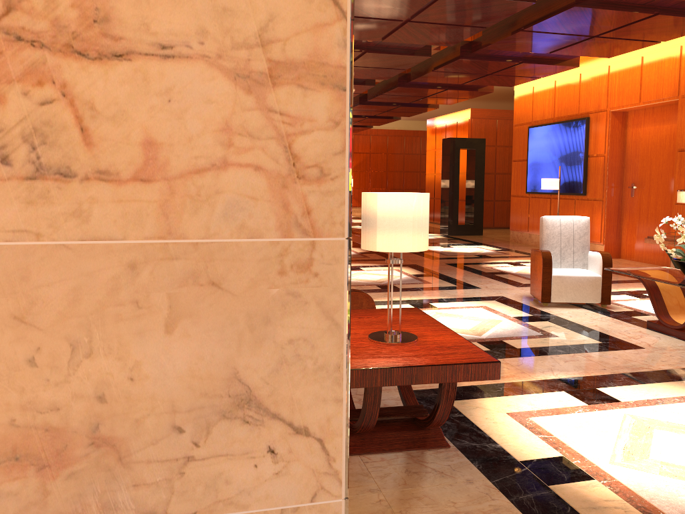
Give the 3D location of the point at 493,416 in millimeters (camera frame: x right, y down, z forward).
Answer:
(858, 1043, 3373)

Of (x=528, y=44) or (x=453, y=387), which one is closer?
(x=453, y=387)

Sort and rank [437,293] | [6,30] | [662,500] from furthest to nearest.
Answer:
[437,293], [662,500], [6,30]

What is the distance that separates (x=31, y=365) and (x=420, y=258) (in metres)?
9.53

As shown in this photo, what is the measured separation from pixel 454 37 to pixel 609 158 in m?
4.37

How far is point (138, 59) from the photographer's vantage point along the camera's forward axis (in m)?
1.16

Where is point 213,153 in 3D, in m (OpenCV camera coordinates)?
(-0.27, -0.16, 1.21)

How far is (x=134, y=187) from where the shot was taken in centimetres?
118

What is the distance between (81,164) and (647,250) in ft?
35.0

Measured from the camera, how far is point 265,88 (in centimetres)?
123

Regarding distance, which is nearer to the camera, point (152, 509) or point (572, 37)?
point (152, 509)

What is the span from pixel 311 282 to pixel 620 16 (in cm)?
702

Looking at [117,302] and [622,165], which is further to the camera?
[622,165]

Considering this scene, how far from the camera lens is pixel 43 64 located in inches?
44.2

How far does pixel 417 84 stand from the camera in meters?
12.2

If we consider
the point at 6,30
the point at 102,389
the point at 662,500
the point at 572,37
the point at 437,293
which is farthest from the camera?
the point at 572,37

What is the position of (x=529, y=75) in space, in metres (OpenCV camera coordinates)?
(3.36, -2.84, 10.65)

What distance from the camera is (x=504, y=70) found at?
10236 mm

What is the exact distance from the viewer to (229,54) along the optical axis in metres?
1.21

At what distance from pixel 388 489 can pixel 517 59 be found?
845 cm

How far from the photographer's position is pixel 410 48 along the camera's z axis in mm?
9061

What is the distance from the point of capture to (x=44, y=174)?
114cm

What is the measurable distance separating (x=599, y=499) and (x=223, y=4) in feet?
7.98
